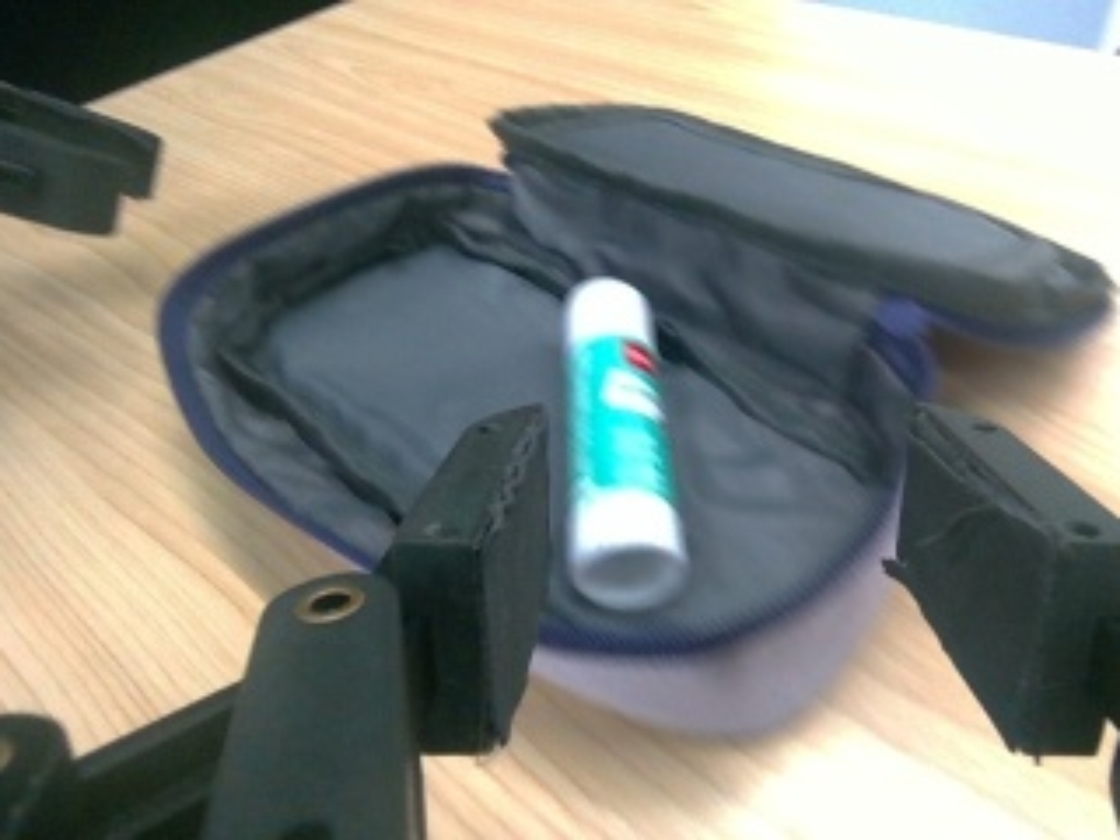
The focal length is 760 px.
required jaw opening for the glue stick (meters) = 0.02
